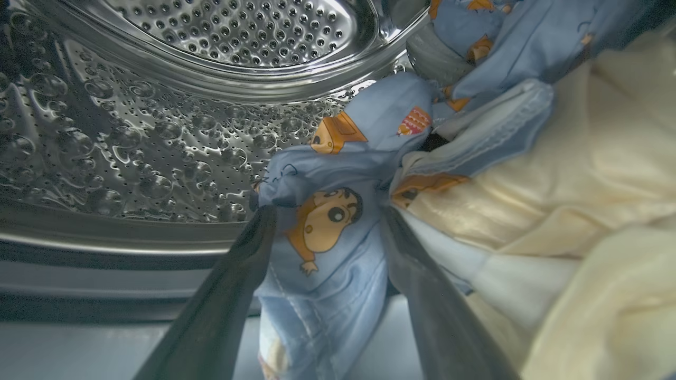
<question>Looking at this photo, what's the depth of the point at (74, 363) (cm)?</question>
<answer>~10.3 cm.</answer>
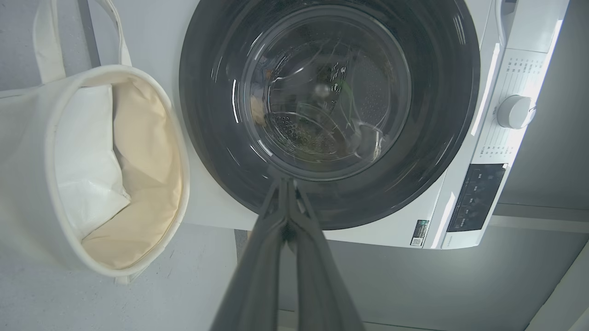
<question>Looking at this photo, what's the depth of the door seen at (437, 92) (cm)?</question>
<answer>~36.3 cm.</answer>
